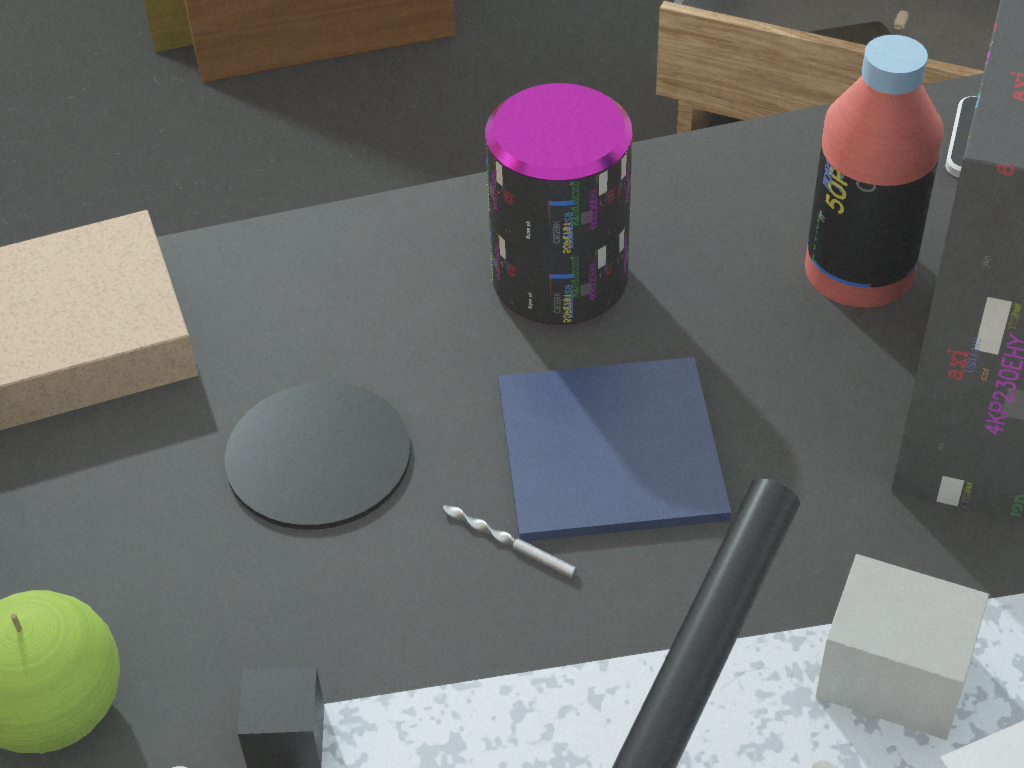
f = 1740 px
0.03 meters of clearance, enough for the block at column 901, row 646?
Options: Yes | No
No
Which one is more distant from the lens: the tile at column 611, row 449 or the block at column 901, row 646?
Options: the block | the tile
the tile
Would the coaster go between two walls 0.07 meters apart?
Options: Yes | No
No
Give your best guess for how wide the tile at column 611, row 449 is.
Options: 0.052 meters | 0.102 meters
0.102 meters
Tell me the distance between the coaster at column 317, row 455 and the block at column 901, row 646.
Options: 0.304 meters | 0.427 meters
0.304 meters
